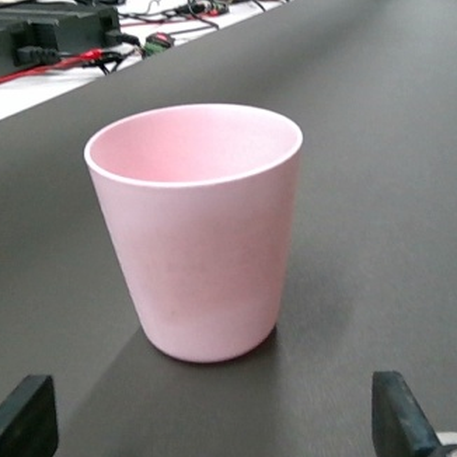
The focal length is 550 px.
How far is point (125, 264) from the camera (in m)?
0.194
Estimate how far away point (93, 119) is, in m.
0.471
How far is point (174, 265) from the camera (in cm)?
17.7
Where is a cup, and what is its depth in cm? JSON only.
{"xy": [195, 230], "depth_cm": 16.8}
